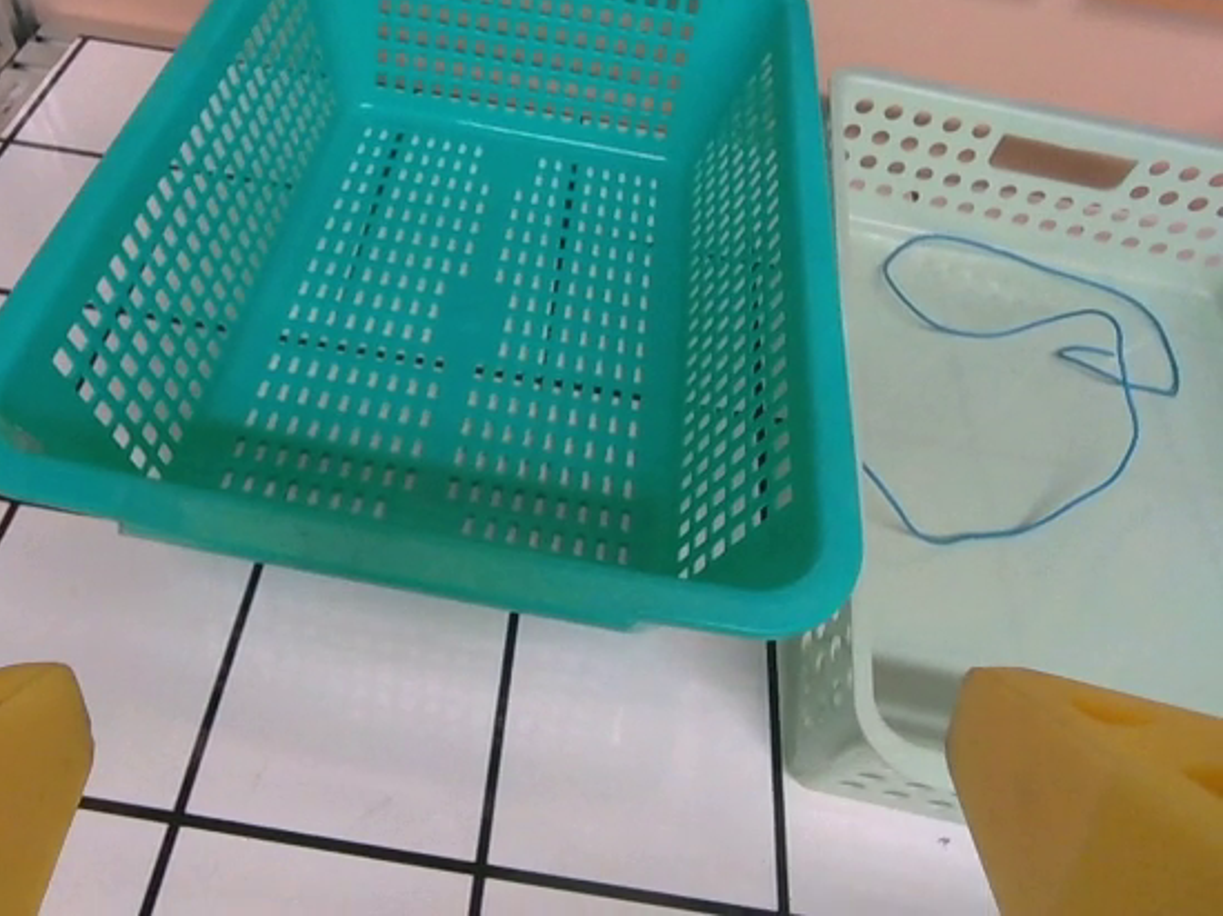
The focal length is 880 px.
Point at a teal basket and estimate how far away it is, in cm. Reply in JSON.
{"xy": [434, 292], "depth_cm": 42.2}
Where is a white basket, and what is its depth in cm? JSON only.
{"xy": [983, 432], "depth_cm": 40.6}
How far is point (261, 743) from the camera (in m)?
0.298
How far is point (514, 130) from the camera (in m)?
0.496
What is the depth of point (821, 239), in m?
0.321
